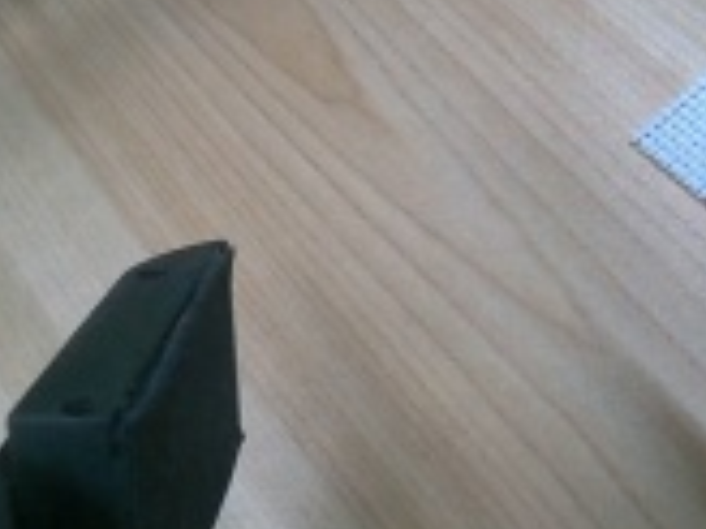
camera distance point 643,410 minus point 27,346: -2 cm.
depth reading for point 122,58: 16 cm.
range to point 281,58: 15 cm.
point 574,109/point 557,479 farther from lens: Point 574,109.
